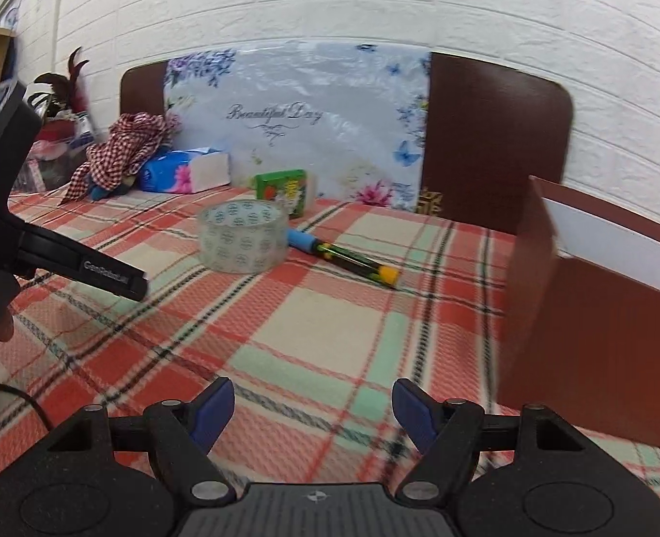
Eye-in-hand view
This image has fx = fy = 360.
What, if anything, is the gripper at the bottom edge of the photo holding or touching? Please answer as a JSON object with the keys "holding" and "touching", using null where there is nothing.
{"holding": null, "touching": null}
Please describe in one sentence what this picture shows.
The picture shows a table covered with a plaid cloth, on which are a roll of clear tape, a dark cylindrical object with blue and yellow ends, a small green box and a brown open-topped box, with a black two-fingered gripper in the foreground and a chair against a white brick wall behind.
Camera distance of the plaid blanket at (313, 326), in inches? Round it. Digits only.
10
